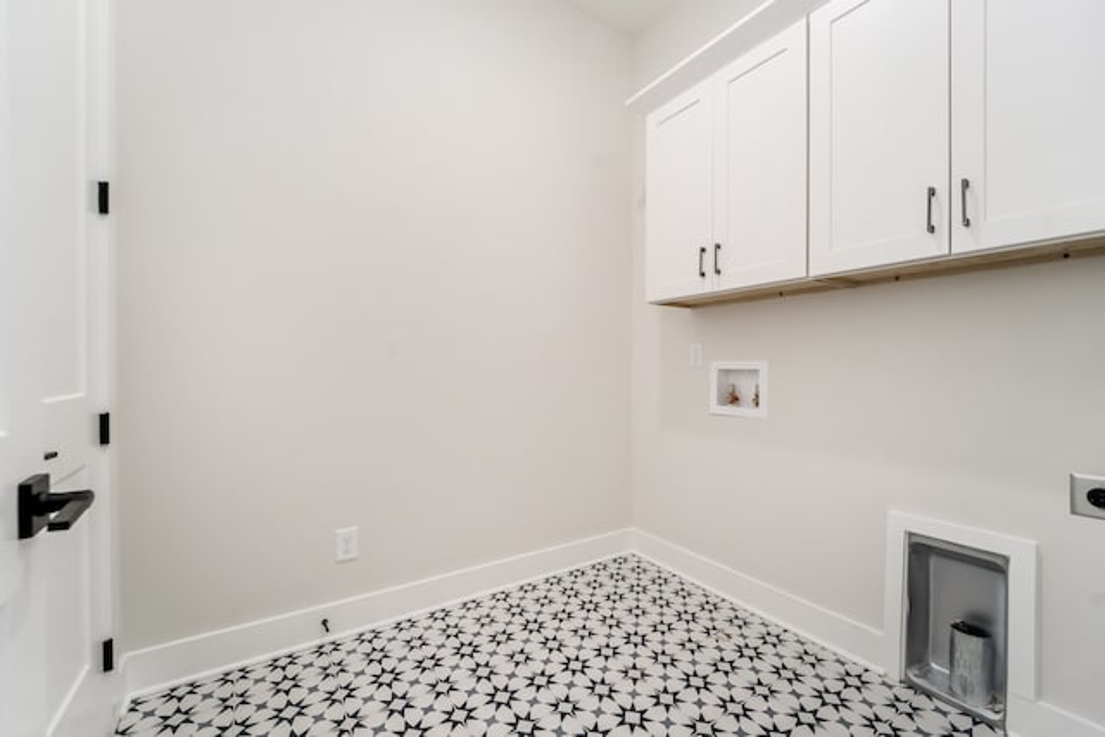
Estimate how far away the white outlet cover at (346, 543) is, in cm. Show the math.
Endpoints: (347, 526), (347, 561)
Physical span ≈ 14.3 cm
Span in the image = 561 - 526 = 35 px
Focal length ≈ 490 px
Depth = focal length × physical span / span in the image = 490 × 14.3 / 35 = 200.2 cm
